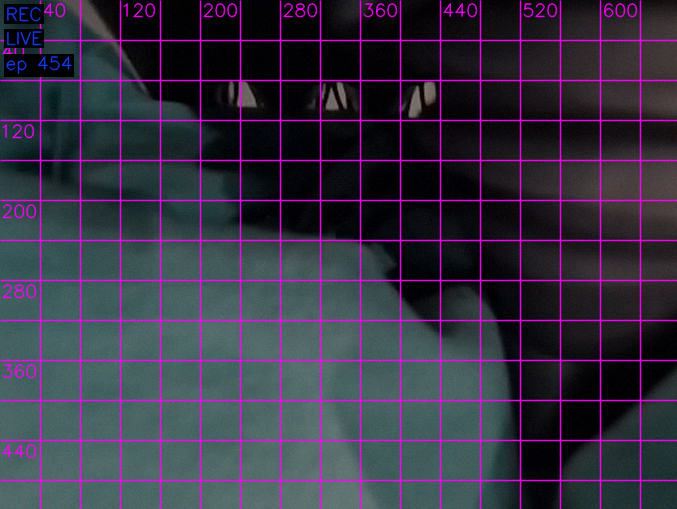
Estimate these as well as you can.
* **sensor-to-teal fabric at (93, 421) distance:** 1.9 inches.
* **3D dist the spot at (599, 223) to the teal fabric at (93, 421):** 2.9 inches.
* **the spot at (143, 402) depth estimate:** 2.1 inches.
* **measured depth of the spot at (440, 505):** 2.3 inches.
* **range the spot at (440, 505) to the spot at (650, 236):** 2.0 inches.
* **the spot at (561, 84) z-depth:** 2.3 inches.
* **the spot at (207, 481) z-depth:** 1.9 inches.
